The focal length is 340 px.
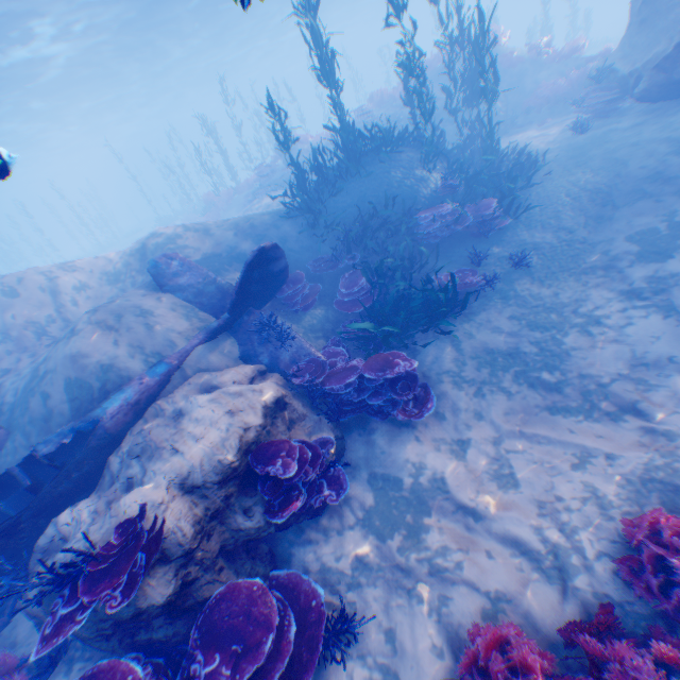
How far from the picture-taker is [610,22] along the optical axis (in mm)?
48906

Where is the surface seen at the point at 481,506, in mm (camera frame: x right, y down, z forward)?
(2218, 2600, 5316)

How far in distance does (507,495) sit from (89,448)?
6964 mm

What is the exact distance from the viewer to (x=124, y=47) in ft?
83.5

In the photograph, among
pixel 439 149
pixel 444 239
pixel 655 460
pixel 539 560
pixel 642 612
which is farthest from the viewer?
pixel 439 149

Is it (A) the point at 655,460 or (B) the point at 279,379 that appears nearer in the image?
(A) the point at 655,460

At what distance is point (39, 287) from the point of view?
9977mm

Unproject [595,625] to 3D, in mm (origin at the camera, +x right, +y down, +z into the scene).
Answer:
(2672, 2983, 3555)

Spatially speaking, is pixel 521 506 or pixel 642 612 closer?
pixel 642 612

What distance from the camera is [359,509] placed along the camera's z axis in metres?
5.70

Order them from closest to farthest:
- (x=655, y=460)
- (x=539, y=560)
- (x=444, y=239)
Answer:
(x=539, y=560) < (x=655, y=460) < (x=444, y=239)

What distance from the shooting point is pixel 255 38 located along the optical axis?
37.2 meters

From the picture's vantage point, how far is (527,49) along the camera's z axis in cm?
1703

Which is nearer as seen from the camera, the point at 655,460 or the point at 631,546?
the point at 631,546

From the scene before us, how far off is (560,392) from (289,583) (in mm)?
5589

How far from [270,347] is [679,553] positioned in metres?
6.76

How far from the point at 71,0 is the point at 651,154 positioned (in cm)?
2664

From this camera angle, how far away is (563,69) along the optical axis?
15.9m

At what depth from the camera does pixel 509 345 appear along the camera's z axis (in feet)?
23.4

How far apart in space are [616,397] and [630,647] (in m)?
3.79

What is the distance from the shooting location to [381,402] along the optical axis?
654 centimetres

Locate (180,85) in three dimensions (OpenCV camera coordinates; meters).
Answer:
(-20.14, -32.04, 42.81)

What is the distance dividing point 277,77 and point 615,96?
75.7 m
